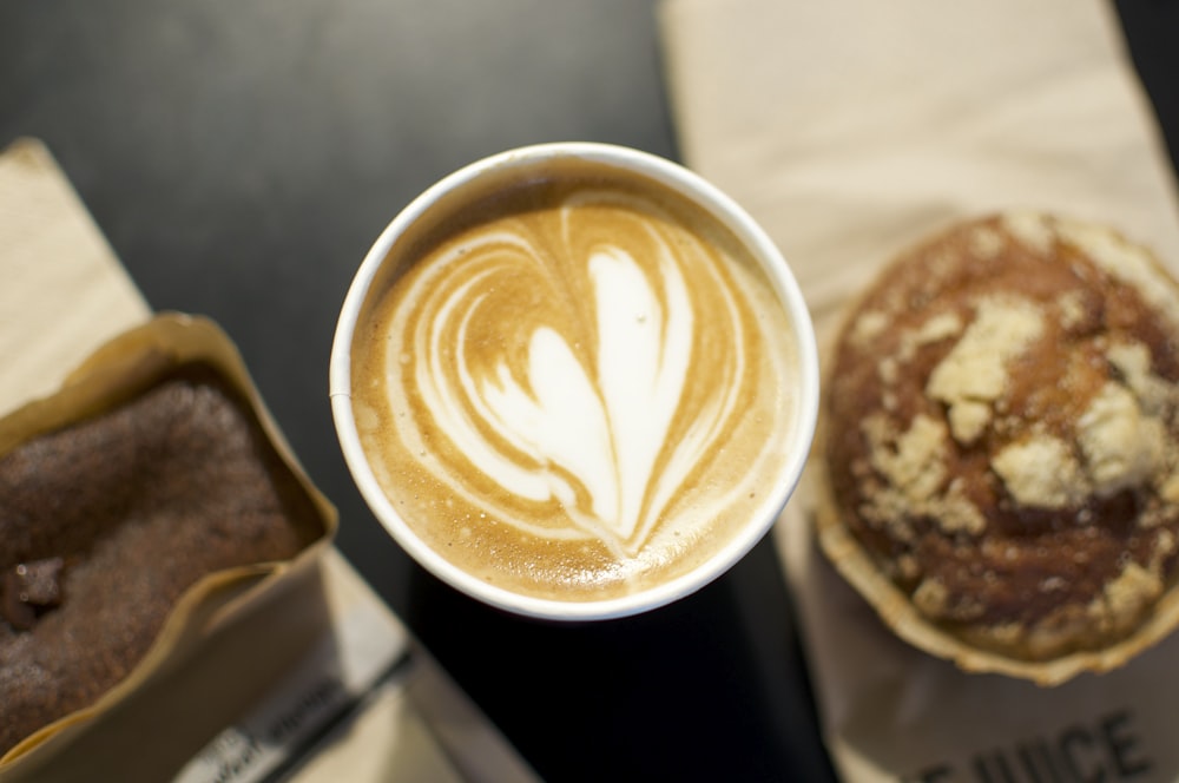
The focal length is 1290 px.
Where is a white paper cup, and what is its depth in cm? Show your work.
Location: (700, 199)
Endpoints: (340, 436), (810, 323)
Span in pixels = √((810 - 340)² + (436 - 323)²) = 483 px
Real span ≈ 8.7 cm
Depth = focal length × real span / span in pixels = 1290 × 8.7 / 483 = 23.2 cm
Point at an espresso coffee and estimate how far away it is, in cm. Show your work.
Location: (573, 382)
Endpoints: (368, 294), (782, 467)
Span in pixels = √((782 - 368)² + (467 - 294)²) = 449 px
Real span ≈ 8.2 cm
Depth = focal length × real span / span in pixels = 1290 × 8.2 / 449 = 23.6 cm
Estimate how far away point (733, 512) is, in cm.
23.3
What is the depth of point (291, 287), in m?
0.32
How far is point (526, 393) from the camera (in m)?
0.23
